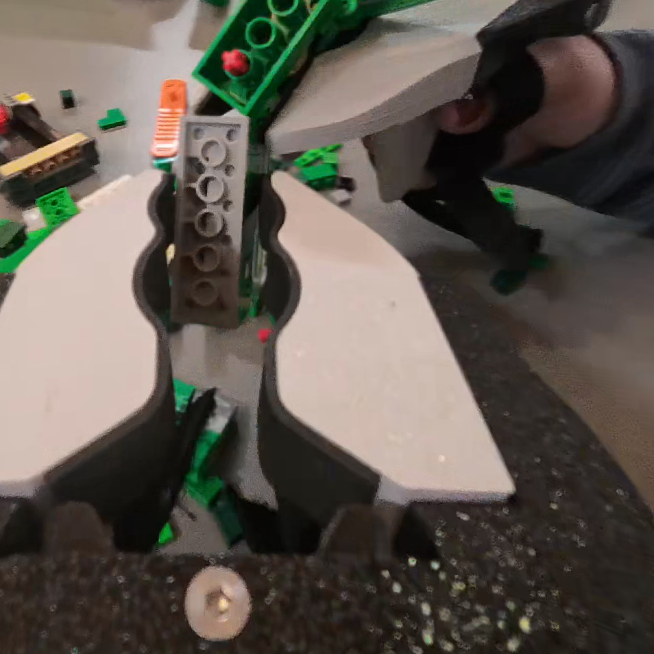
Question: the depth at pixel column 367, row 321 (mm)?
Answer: 90

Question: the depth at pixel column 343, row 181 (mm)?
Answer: 285

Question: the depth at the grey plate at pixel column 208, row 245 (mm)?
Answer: 114

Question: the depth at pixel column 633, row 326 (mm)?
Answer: 254

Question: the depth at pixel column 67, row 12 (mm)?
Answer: 383

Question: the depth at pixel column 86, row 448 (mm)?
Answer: 66

